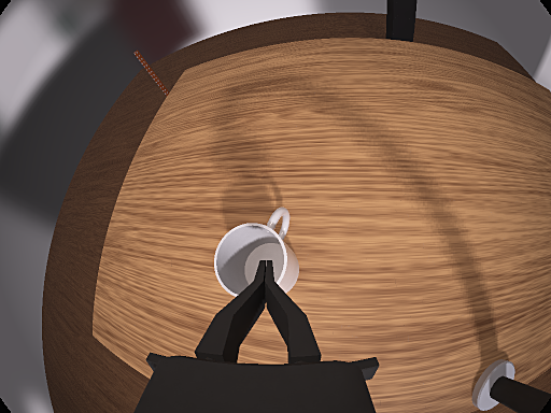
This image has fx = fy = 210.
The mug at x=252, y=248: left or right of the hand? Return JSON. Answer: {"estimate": "left"}
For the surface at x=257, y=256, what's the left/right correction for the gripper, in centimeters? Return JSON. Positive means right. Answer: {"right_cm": -2.0}
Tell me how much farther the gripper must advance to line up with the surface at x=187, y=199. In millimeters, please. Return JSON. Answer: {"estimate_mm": 232}
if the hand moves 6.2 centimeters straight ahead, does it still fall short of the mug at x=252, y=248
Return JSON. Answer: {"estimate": true}
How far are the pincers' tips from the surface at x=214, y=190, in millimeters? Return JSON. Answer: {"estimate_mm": 252}
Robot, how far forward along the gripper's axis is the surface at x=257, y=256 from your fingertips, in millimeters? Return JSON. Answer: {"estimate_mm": 132}
